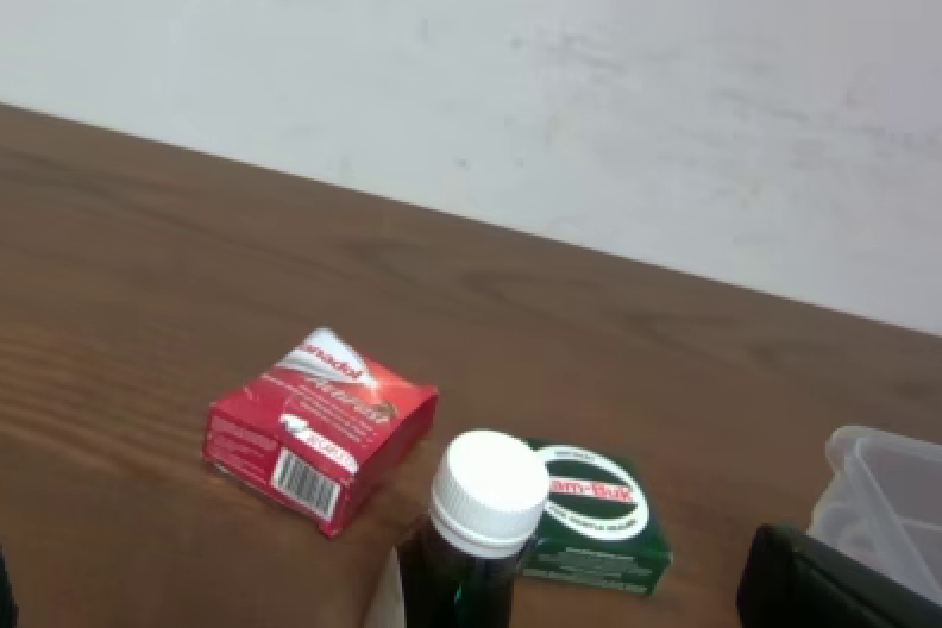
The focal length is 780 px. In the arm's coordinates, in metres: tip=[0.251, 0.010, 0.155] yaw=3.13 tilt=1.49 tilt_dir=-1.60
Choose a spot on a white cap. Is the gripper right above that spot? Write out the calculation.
White cap: at (491, 476)
Going straight down, the gripper lands: below the image
Error right in the image ≈ 0.050 m
Error up in the image ≈ 0.086 m
Image right, in the arm's axes = (cos(yaw), sin(yaw)) = (cos(3.13), sin(3.13)) = (-1.000, 0.012)
Image up, in the arm's axes = (-sin(yaw), cos(yaw)) = (-0.012, -1.000)
Move = error right · image right + error up · image up = 0.050 · (-1.000, 0.012) + 0.086 · (-0.012, -1.000) = (-0.051, -0.085) m
Target = tip + move = (0.251, 0.010) + (-0.051, -0.085) = (0.200, -0.075) m
Distance to move = √((-0.051)² + (-0.085)²) = 0.099 m
Lined up (within 0.02 m)? 0.099 ≥ 0.02, so no
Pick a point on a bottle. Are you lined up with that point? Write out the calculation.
Bottle: at (438, 612)
Going straight down, the gripper lands: below the image
Error right in the image ≈ 0.047 m
Error up in the image ≈ 0.075 m
Image right, in the arm's axes = (cos(yaw), sin(yaw)) = (cos(3.13), sin(3.13)) = (-1.000, 0.012)
Image up, in the arm's axes = (-sin(yaw), cos(yaw)) = (-0.012, -1.000)
Move = error right · image right + error up · image up = 0.047 · (-1.000, 0.012) + 0.075 · (-0.012, -1.000) = (-0.048, -0.074) m
Target = tip + move = (0.251, 0.010) + (-0.048, -0.074) = (0.203, -0.064) m
Distance to move = √((-0.048)² + (-0.074)²) = 0.088 m
Lined up (within 0.02 m)? 0.088 ≥ 0.02, so no
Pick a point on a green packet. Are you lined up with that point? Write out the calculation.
Green packet: at (598, 545)
Going straight down, the gripper lands: below the image
Error right in the image ≈ 0.134 m
Error up in the image ≈ 0.154 m
Image right, in the arm's axes = (cos(yaw), sin(yaw)) = (cos(3.13), sin(3.13)) = (-1.000, 0.012)
Image up, in the arm's axes = (-sin(yaw), cos(yaw)) = (-0.012, -1.000)
Move = error right · image right + error up · image up = 0.134 · (-1.000, 0.012) + 0.154 · (-0.012, -1.000) = (-0.136, -0.152) m
Target = tip + move = (0.251, 0.010) + (-0.136, -0.152) = (0.115, -0.142) m
Distance to move = √((-0.136)² + (-0.152)²) = 0.204 m
Lined up (within 0.02 m)? 0.204 ≥ 0.02, so no
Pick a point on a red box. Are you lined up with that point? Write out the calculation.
Red box: at (312, 434)
Going straight down, the gripper lands: below the image
Error right in the image ≈ 0.012 m
Error up in the image ≈ 0.177 m
Image right, in the arm's axes = (cos(yaw), sin(yaw)) = (cos(3.13), sin(3.13)) = (-1.000, 0.012)
Image up, in the arm's axes = (-sin(yaw), cos(yaw)) = (-0.012, -1.000)
Move = error right · image right + error up · image up = 0.012 · (-1.000, 0.012) + 0.177 · (-0.012, -1.000) = (-0.014, -0.177) m
Target = tip + move = (0.251, 0.010) + (-0.014, -0.177) = (0.237, -0.167) m
Distance to move = √((-0.014)² + (-0.177)²) = 0.178 m
Lined up (within 0.02 m)? 0.178 ≥ 0.02, so no
